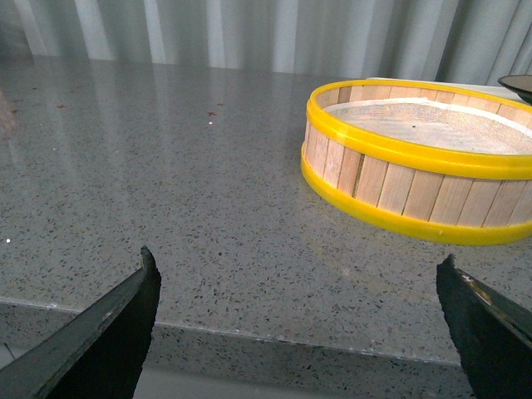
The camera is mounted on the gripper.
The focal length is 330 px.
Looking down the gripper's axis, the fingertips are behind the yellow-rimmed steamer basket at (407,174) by 122 mm.
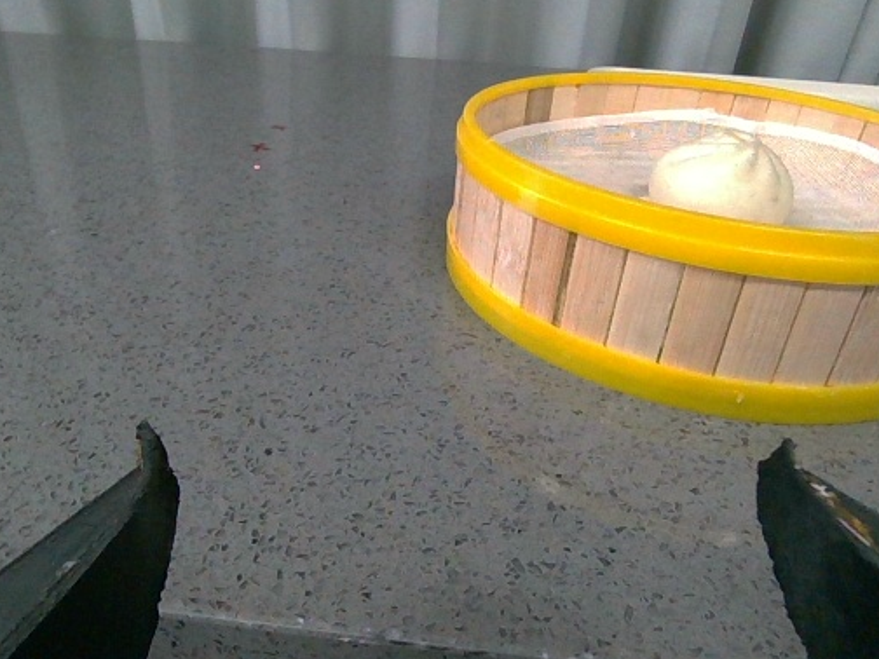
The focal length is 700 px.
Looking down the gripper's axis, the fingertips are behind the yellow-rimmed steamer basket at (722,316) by 112 mm.
